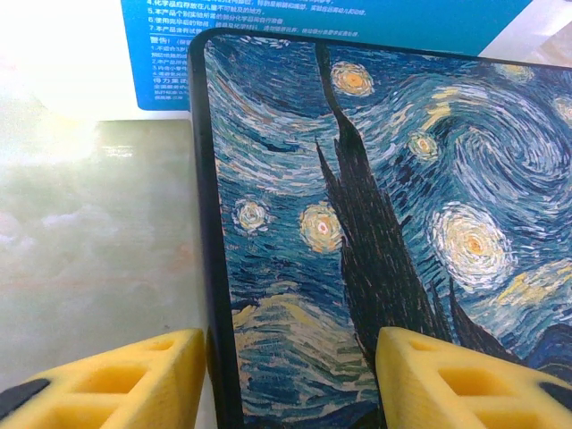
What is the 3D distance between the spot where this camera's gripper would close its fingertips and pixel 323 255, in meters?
0.021

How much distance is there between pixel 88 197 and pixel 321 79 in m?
0.126

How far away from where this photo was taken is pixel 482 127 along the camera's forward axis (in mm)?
138

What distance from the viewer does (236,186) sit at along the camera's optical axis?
0.102m

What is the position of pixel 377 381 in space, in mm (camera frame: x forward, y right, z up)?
(92, 24, -44)

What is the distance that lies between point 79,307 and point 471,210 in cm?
16.4

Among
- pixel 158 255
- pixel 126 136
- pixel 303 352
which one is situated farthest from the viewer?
pixel 126 136

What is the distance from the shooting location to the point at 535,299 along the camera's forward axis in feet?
0.370

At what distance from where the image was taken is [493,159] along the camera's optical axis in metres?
0.133

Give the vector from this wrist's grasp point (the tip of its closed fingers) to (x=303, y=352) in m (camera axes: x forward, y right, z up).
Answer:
(-0.006, 0.003, -0.005)

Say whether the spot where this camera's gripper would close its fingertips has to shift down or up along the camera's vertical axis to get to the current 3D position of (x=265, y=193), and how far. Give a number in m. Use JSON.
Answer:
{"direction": "up", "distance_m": 0.036}

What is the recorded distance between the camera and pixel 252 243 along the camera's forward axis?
0.097m

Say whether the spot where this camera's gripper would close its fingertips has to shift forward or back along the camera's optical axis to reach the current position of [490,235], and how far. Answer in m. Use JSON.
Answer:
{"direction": "forward", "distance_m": 0.023}

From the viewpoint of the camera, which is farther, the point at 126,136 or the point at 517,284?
the point at 126,136

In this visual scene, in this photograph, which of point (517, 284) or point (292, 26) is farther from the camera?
point (292, 26)

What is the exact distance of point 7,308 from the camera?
0.146 m

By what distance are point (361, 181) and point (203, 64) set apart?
0.214ft

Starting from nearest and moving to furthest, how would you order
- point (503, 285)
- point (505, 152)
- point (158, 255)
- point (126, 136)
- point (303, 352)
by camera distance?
point (303, 352), point (503, 285), point (505, 152), point (158, 255), point (126, 136)

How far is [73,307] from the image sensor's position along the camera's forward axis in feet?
0.501

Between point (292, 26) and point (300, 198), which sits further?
point (292, 26)

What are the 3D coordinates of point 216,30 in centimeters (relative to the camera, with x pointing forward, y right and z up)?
(12.4, -2.5, 6.5)

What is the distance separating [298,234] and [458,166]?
0.068 metres

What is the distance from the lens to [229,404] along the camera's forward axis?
0.266ft

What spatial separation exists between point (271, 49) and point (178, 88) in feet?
0.205

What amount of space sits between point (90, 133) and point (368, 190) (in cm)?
15.4

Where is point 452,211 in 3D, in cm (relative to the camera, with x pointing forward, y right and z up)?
(11.8, 5.6, 0.1)

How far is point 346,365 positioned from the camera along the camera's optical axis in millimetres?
90
